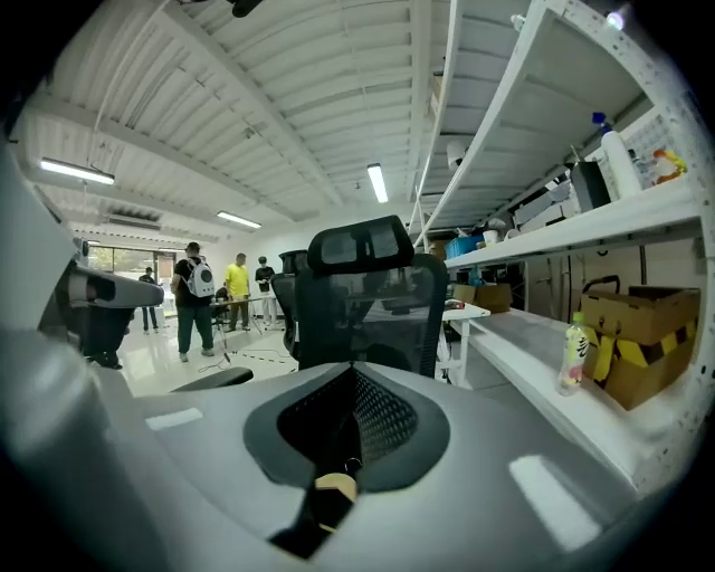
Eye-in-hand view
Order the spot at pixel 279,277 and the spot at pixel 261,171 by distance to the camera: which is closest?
the spot at pixel 279,277
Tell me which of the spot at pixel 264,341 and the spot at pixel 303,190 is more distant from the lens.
the spot at pixel 303,190
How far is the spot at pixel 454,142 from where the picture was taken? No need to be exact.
0.8 meters
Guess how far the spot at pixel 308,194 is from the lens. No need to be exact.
3.0 meters
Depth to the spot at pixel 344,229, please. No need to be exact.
0.5 meters
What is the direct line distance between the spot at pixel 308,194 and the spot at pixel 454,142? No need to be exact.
2.9 meters
